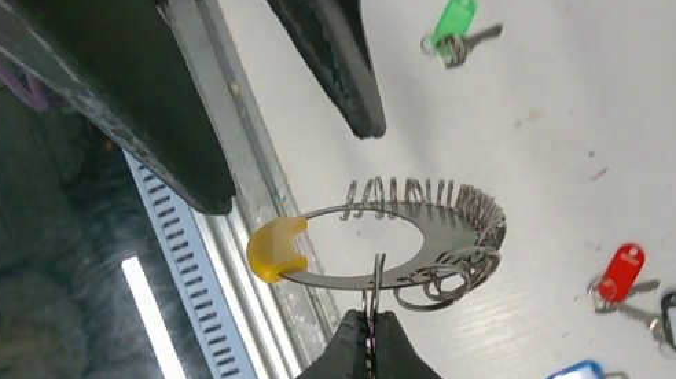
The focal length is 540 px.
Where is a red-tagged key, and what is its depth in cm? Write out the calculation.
Pixel: (617, 280)
Opposite edges: (606, 301), (636, 246)
Apparent size = sqrt((636 - 606)**2 + (301 - 246)**2) = 63 px
True size ~ 4.8 cm
Distance from the camera = focal length * true size / apparent size = 540 * 4.8 / 63 = 41.1 cm
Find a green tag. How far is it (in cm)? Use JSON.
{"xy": [455, 19], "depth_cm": 40.8}
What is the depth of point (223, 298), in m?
0.462
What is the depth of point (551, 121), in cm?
40.9
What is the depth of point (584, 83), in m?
0.403
